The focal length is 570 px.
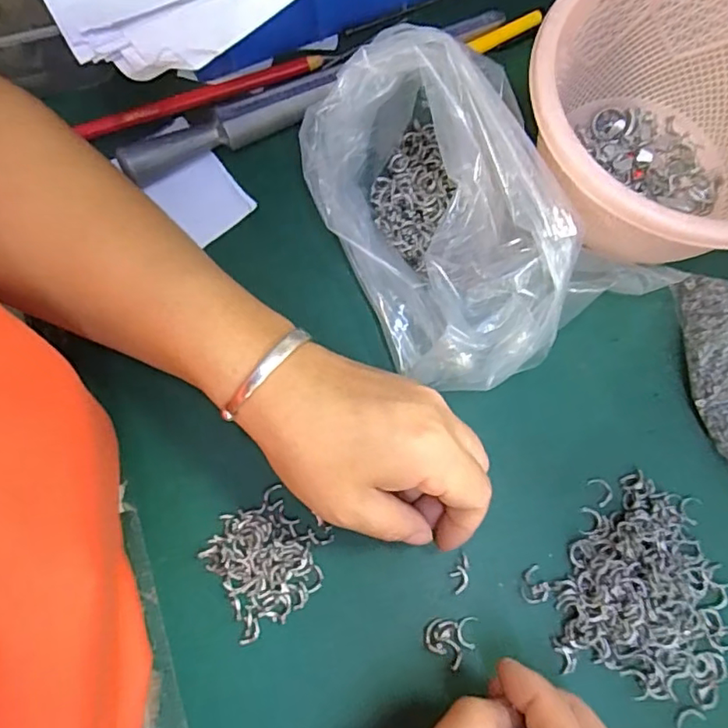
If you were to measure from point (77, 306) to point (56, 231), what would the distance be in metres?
0.033

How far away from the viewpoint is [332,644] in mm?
275

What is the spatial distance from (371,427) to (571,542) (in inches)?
5.23

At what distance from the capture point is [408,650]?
275mm

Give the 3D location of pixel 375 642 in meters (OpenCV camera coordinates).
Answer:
(0.005, 0.134, 0.275)

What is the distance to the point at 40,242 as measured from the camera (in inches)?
9.14

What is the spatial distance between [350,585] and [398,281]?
154 millimetres

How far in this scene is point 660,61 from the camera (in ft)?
1.035

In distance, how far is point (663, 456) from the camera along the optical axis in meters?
0.298

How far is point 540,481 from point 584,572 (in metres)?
0.047

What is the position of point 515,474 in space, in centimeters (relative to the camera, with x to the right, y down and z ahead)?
(7.8, 5.7, 29.5)

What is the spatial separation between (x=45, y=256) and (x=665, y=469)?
30.9 centimetres

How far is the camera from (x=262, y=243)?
0.326m

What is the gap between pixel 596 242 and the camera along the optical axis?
295mm

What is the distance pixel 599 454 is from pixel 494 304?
0.105 metres

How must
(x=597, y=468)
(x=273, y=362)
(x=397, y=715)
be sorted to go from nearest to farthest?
1. (x=273, y=362)
2. (x=397, y=715)
3. (x=597, y=468)

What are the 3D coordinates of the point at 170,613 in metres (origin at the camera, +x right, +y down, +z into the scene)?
(-0.095, 0.122, 0.279)

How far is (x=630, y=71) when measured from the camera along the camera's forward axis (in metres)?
0.322

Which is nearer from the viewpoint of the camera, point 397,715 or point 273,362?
point 273,362

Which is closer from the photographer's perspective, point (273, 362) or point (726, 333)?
point (273, 362)

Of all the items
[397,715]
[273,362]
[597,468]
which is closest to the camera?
[273,362]

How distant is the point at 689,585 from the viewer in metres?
0.277

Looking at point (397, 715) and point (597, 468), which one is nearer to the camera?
point (397, 715)
